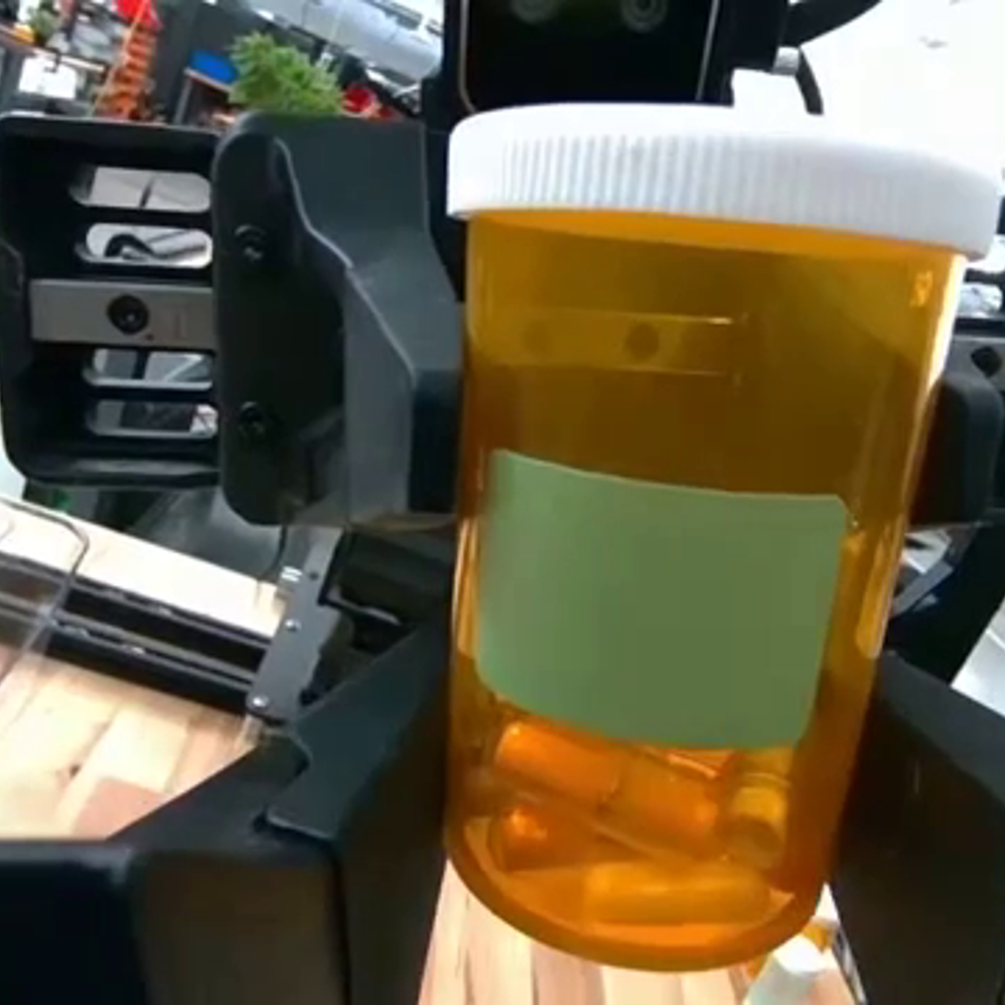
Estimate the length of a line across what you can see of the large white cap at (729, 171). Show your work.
Actual size ≈ 4.4 cm
Edges: (450, 150), (998, 193)
Size in the image = √((998 - 450)² + (193 - 150)²) = 550 px
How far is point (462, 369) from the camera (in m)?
0.083
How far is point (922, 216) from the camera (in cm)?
6.6
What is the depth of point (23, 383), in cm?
13.4
